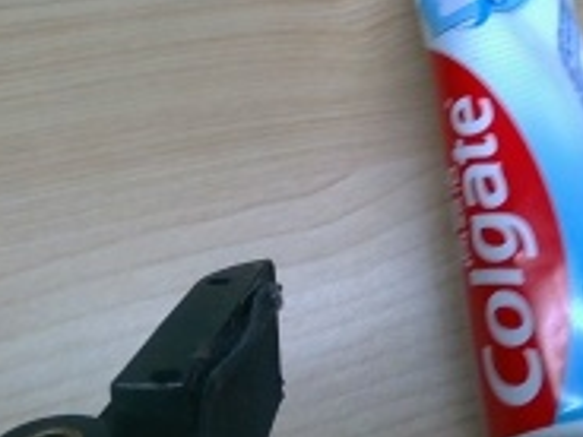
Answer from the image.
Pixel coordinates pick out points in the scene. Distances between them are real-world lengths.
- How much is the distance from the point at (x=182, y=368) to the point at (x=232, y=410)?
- It's about 1.1 centimeters.
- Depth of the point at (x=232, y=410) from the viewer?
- The camera is 8.0 centimeters from the point at (x=232, y=410).
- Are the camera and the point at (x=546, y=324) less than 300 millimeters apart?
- yes
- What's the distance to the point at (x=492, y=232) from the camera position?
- Looks like 13.6 centimeters.
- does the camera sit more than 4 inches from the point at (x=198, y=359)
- no
